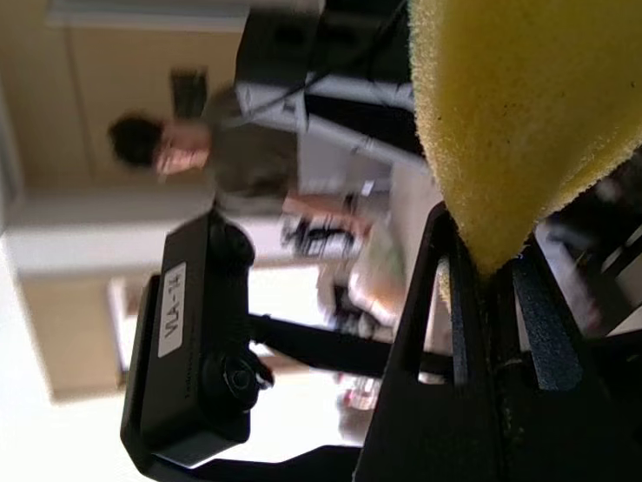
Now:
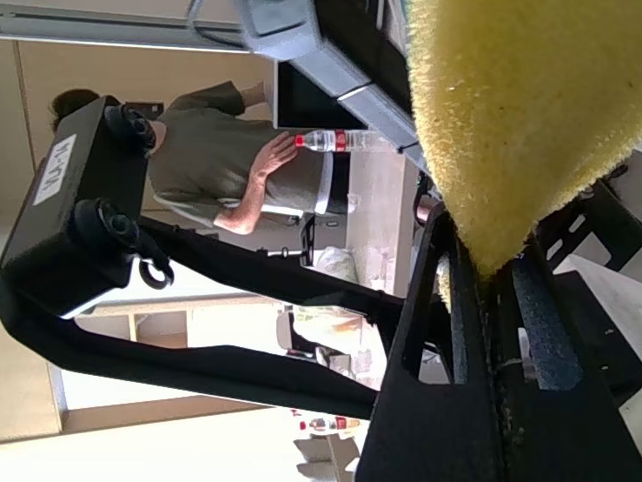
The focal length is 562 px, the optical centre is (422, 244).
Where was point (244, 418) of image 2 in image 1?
[288, 378]
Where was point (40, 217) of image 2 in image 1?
[168, 374]
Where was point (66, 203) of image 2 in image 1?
[192, 362]
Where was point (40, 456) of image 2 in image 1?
[102, 413]
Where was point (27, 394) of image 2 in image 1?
[89, 351]
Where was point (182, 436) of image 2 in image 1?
hidden
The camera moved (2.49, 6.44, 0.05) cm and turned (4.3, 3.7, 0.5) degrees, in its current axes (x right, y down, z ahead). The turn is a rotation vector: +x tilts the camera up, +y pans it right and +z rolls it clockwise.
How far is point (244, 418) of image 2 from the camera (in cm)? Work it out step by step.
In image 1: (288, 378)
Lens distortion: small
With the camera's turn undone = (288, 378) rotated by (-4.3, -3.7, -0.5) degrees = (247, 428)
Disparity in y = 428 - 418 = 10 px
Pixels from centre = 428 - 244 = 184 px
Depth = (focal length × move down - pixels from centre × move ahead) / disparity = (562 × 6.44 - 184 × 0.05) / 10 = (3619.28 - 9.2) / 10 = 3610.08 / 10 = 361.0 cm
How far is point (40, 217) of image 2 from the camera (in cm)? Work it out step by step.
In image 1: (168, 374)
Lens distortion: small
With the camera's turn undone = (168, 374) rotated by (-4.3, -3.7, -0.5) degrees = (118, 427)
Disparity in y = 427 - 217 = 210 px
Pixels from centre = 427 - 244 = 183 px
Depth = (focal length × move down - pixels from centre × move ahead) / disparity = (562 × 6.44 - 183 × 0.05) / 210 = (3619.28 - 9.15) / 210 = 3610.13 / 210 = 17.2 cm
